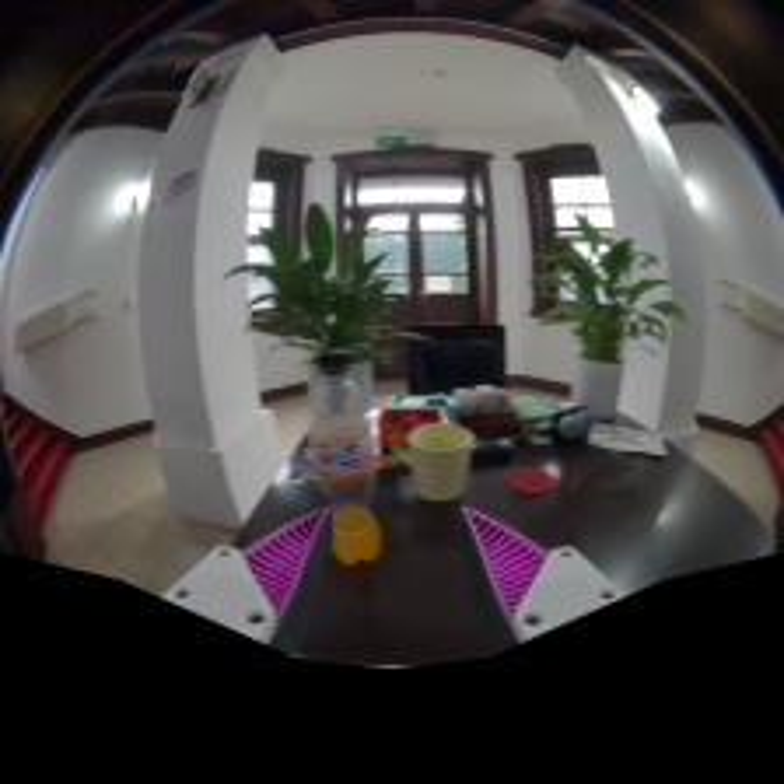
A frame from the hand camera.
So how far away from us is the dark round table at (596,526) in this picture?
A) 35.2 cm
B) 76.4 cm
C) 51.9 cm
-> A
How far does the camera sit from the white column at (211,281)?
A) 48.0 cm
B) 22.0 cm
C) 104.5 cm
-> C
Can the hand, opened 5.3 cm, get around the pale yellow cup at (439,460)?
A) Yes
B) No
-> B
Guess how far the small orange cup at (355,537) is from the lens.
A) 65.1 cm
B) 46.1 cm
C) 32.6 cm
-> C
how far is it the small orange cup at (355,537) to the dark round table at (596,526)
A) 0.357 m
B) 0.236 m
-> A
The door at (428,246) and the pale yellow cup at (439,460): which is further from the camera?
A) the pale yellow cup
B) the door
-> B
